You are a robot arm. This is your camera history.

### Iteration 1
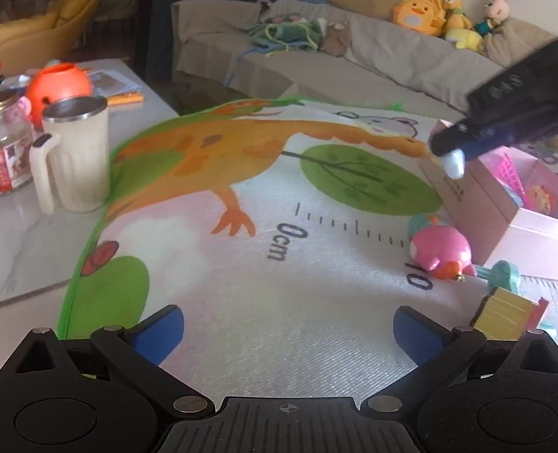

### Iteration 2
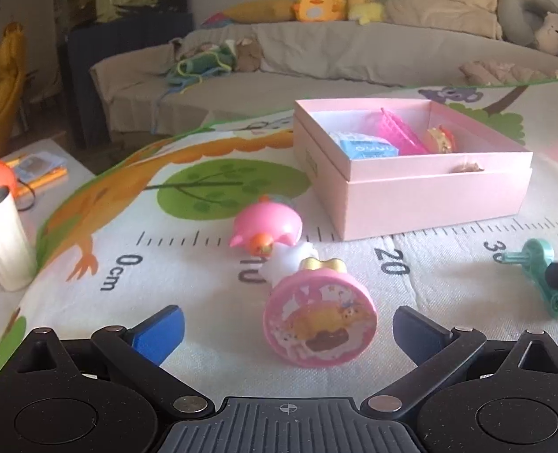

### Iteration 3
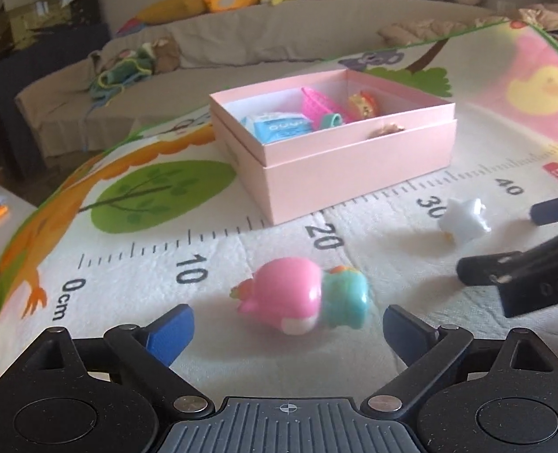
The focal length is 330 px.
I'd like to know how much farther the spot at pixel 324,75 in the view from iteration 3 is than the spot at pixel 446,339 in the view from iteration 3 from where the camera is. Roughly 12.6 inches farther from the camera.
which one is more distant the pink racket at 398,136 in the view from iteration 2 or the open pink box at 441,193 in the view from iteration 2 I'd go with the pink racket.
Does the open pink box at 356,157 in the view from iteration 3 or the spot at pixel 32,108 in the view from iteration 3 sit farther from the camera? The spot at pixel 32,108 in the view from iteration 3 sits farther back.
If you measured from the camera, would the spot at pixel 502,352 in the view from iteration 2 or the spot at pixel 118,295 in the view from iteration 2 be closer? That would be the spot at pixel 502,352 in the view from iteration 2.
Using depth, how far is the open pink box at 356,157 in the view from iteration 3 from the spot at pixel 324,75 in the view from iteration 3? About 8.4 inches, straight-line.
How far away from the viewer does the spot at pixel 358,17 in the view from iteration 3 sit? The depth is 40.7 inches.
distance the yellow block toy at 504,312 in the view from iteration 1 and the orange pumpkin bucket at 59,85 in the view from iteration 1 It's about 28.5 inches.
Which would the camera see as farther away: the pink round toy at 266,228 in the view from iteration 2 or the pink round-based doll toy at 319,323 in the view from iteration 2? The pink round toy is farther.
